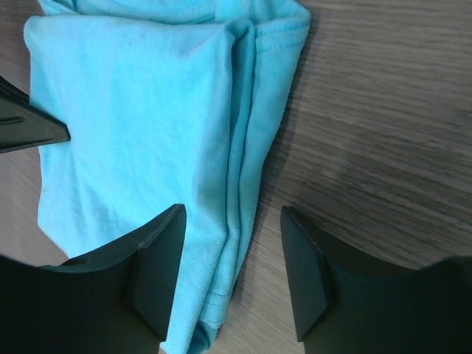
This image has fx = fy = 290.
The cloth at pixel 167,91 lies to the gripper's left.
Only counting the approach direction, the cloth at pixel 167,91 is forward of the fingertip plane by 5.7 cm.
